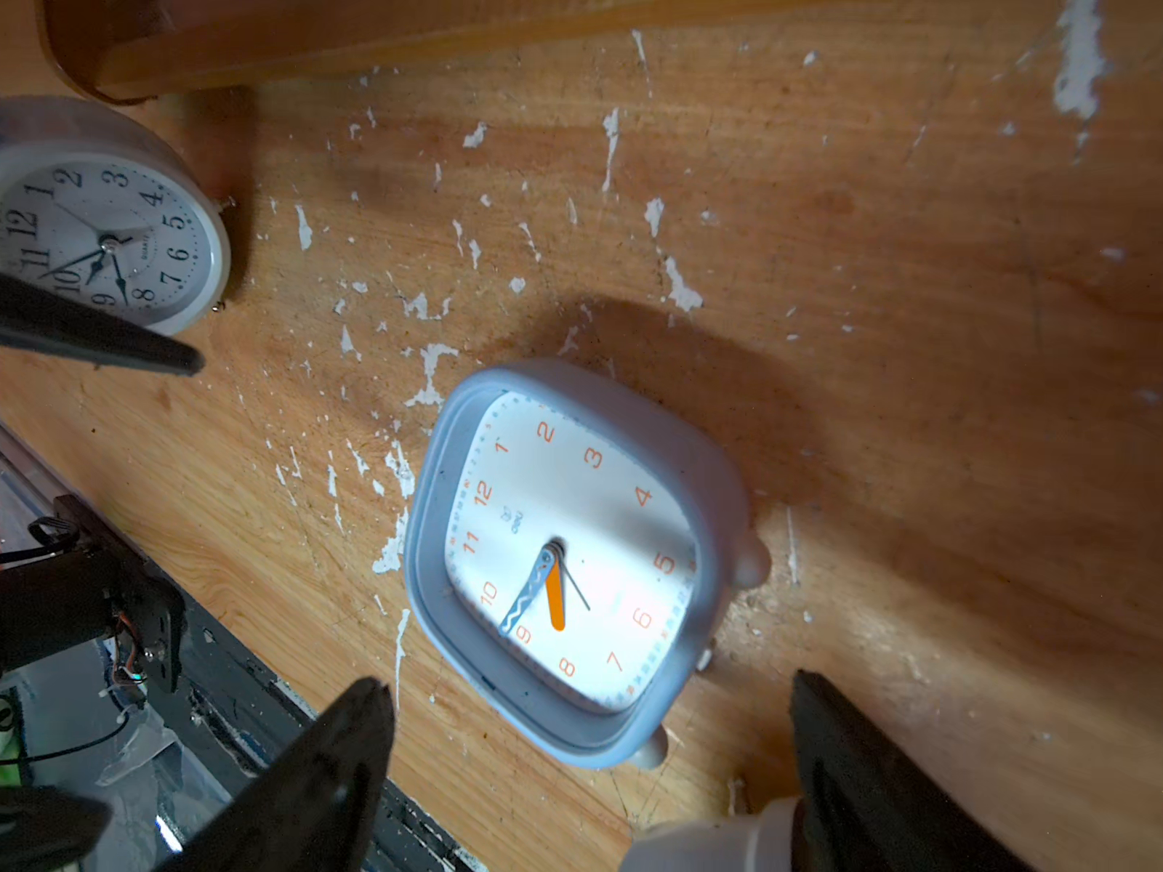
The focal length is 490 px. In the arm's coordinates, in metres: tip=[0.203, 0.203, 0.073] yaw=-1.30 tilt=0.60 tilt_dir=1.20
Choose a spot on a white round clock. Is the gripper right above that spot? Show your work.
White round clock: at (581, 543)
Going straight down, the gripper lands at: (656, 622)
Error right in the picture ≈ -0.023 m
Error up in the picture ≈ 0.016 m
Picture right, in the arm's axes = (cos(yaw), sin(yaw)) = (cos(-1.30), sin(-1.30)) = (0.267, -0.964)
Picture up, in the arm's axes = (-sin(yaw), cos(yaw)) = (0.964, 0.267)
Move = error right × picture right + error up × picture up = -0.023 × (0.267, -0.964) + 0.016 × (0.964, 0.267) = (0.009, 0.026) m
Goal = tip + move = (0.203, 0.203) + (0.009, 0.026) = (0.212, 0.229) m
Distance to move = √(0.009² + 0.026²) = 0.028 m
Lined up (within 0.02 m)? 0.028 ≥ 0.02, so no
